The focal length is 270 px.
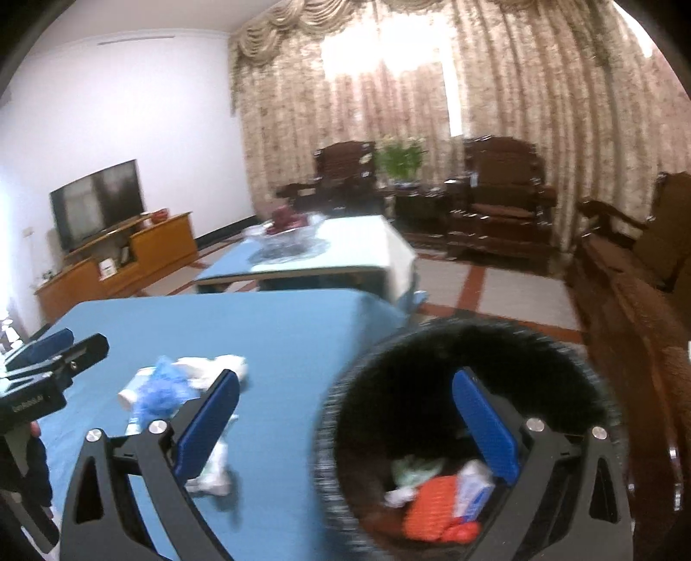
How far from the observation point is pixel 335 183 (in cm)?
205.8

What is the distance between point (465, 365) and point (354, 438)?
0.623 ft

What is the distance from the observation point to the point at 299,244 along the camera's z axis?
0.753m

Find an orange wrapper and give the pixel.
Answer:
[432,505]

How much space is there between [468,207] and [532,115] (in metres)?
1.261

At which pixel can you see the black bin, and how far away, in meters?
(410, 392), 0.348 meters

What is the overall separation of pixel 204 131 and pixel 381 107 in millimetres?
2435

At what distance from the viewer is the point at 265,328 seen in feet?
1.453

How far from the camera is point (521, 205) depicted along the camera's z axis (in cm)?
177.8

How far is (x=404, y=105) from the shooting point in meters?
2.117

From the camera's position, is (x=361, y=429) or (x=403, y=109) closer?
(x=361, y=429)

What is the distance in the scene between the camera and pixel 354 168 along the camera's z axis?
8.353 feet

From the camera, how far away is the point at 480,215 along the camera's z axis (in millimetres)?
1621

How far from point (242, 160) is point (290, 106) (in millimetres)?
1213

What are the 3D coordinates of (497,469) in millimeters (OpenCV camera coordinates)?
(50, 58, 62)

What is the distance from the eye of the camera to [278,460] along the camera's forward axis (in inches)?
8.77

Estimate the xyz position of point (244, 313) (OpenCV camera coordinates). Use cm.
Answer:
(-19.8, 3.9, 49.5)

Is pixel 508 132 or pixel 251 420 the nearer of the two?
pixel 251 420

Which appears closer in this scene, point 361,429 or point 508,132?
point 361,429
